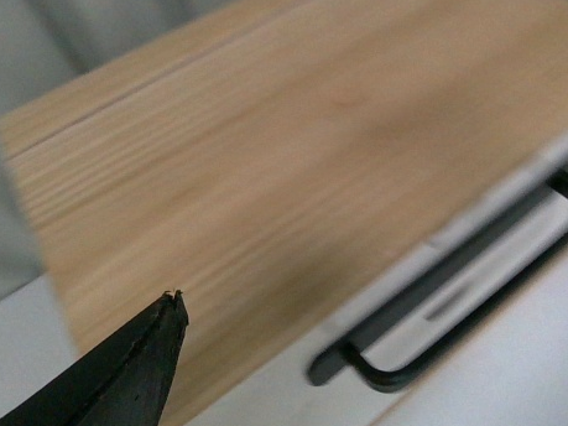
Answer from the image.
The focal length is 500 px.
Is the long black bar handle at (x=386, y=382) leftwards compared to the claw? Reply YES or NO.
NO
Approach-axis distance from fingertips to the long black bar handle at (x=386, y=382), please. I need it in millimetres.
around 76mm
